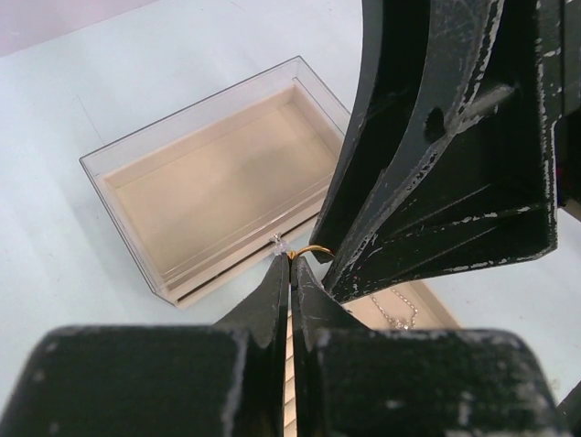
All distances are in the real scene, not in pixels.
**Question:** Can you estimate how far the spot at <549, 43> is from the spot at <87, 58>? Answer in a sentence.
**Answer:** The vector from the spot at <87, 58> to the spot at <549, 43> has a length of 0.519 metres.

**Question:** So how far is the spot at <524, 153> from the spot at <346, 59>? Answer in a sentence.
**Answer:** The Euclidean distance from the spot at <524, 153> to the spot at <346, 59> measures 0.450 metres.

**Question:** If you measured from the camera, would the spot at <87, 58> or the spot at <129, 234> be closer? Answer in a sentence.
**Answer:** Between the spot at <129, 234> and the spot at <87, 58>, the nearer to the camera turns out to be the spot at <129, 234>.

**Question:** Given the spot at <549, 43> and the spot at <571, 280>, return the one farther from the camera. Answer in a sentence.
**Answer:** Ranking the spot at <549, 43> and the spot at <571, 280> by depth, the farther comes out as the spot at <571, 280>.

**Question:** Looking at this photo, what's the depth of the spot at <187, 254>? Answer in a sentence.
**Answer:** Seen from the camera, the spot at <187, 254> lies at a depth of 0.337 metres.

